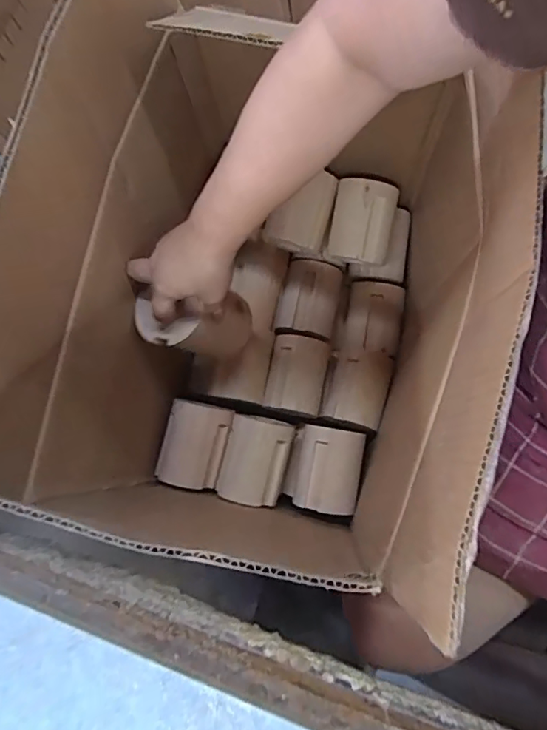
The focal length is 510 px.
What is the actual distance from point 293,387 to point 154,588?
0.382m

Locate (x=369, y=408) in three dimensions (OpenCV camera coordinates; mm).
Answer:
(133, 52, 668)

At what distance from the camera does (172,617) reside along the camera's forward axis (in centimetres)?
30.1

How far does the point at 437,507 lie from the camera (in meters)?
0.289

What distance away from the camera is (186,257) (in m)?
0.425

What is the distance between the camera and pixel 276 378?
26.74 inches

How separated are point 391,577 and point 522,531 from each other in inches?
4.24

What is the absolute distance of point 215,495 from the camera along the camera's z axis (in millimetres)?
652

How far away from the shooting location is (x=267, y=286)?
68.4 centimetres

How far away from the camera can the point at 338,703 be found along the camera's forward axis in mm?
269

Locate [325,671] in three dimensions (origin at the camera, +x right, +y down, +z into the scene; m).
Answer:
(0.032, 0.163, 0.291)

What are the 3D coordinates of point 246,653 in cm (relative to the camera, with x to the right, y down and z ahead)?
(-1.0, 15.0, 28.8)

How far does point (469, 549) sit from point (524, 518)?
14.9 cm

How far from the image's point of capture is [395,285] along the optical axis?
0.693 m

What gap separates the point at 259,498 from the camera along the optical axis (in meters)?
0.640
